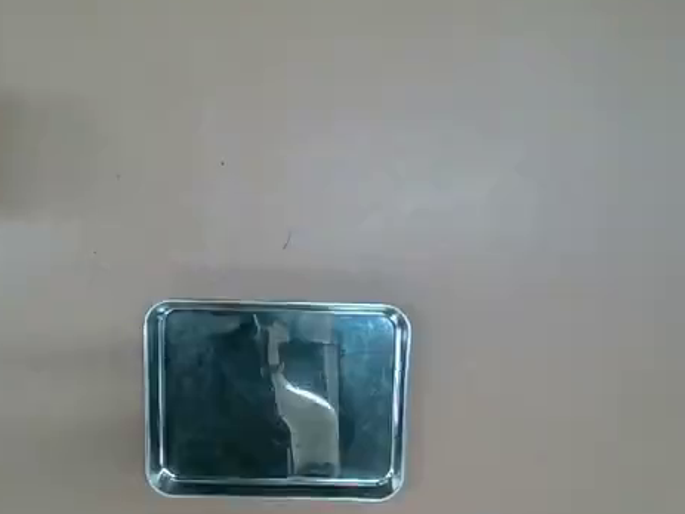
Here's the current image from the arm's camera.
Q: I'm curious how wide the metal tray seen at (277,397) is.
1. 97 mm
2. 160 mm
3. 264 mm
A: 3
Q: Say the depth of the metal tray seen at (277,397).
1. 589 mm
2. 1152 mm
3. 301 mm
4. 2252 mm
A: 1
